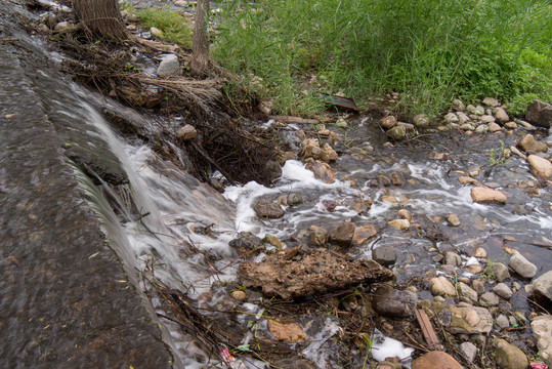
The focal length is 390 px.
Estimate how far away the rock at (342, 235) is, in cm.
287.7
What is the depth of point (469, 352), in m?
2.125
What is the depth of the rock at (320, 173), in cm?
370.7
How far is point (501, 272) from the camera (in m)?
2.676
